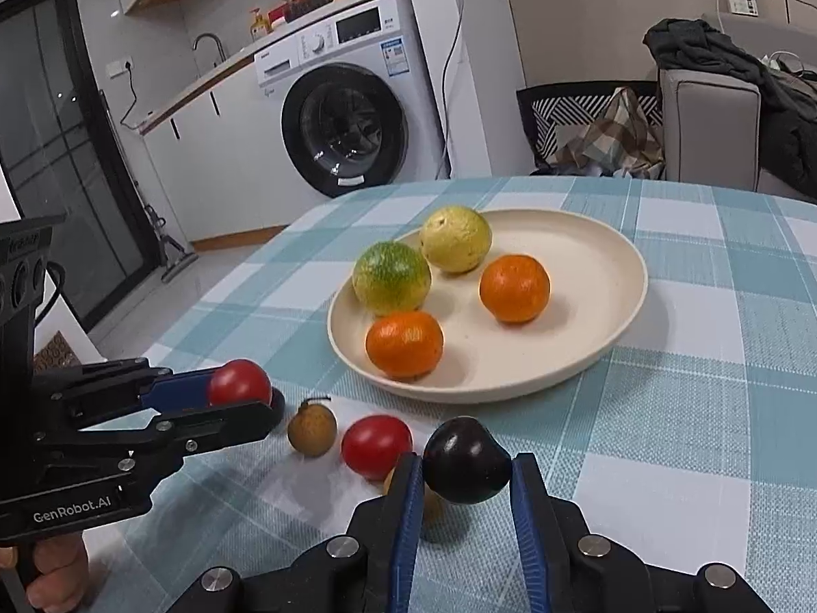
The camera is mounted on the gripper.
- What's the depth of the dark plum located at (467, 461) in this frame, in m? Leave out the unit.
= 0.115
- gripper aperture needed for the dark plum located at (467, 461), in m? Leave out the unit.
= 0.025
